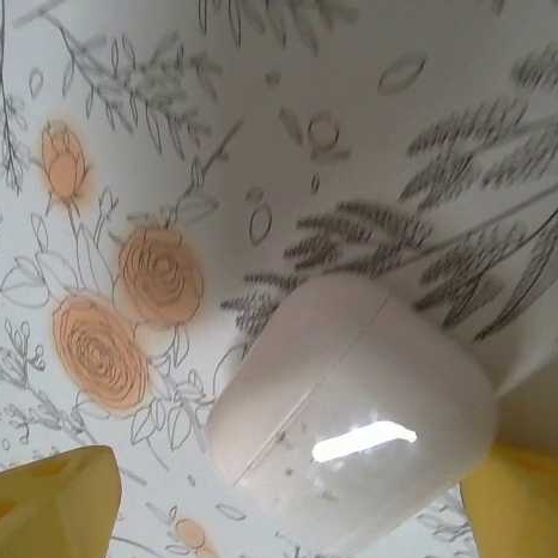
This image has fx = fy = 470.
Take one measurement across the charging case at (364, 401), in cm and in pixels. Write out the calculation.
Physical size ≈ 5.0 cm
Opposite edges: (269, 517), (430, 323)
Apparent size = √((430 − 269)² + (517 − 323)²) = 252 px
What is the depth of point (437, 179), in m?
0.080
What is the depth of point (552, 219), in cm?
7.3
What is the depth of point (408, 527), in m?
0.108
